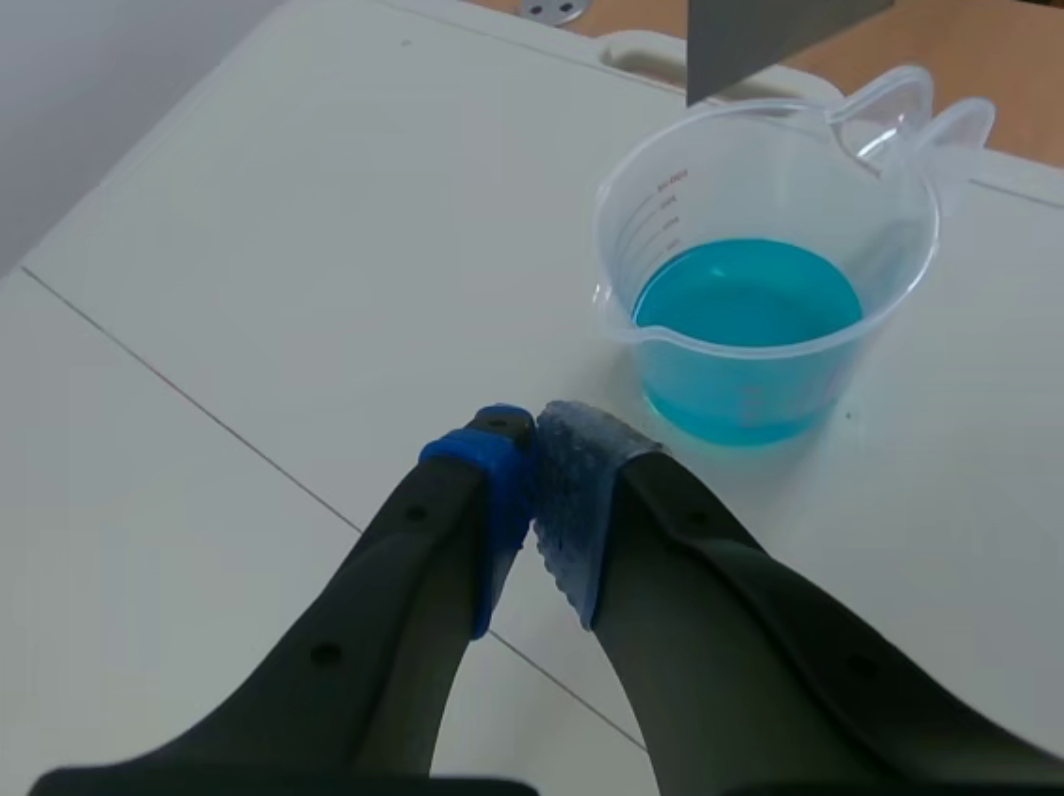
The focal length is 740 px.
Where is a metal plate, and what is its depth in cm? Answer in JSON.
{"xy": [550, 2], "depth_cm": 77.7}
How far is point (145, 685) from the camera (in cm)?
28.9
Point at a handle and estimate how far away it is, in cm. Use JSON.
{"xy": [643, 53], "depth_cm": 39.6}
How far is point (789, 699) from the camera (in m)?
0.06
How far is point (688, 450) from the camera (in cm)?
27.5
